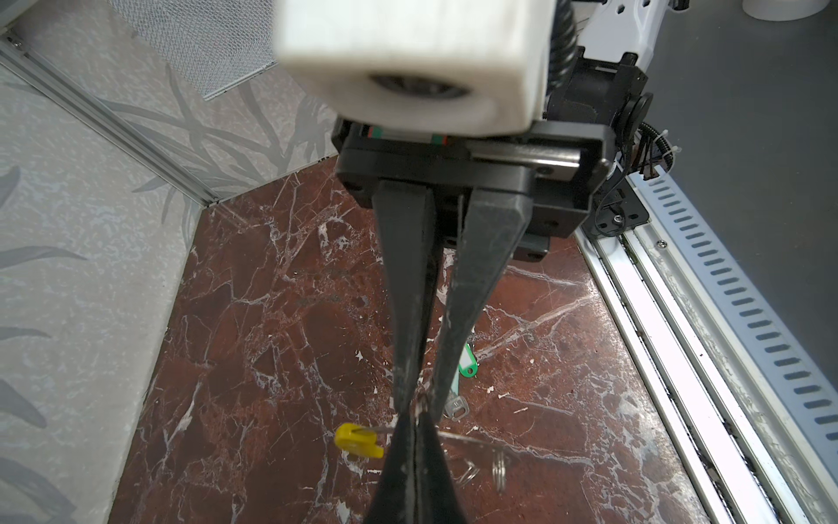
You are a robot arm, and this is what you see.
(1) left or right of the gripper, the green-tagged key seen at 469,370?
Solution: right
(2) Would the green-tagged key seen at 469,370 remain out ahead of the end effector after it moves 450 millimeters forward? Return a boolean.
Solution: false
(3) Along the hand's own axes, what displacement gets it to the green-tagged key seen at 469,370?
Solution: 65 millimeters right; 175 millimeters down; 194 millimeters forward
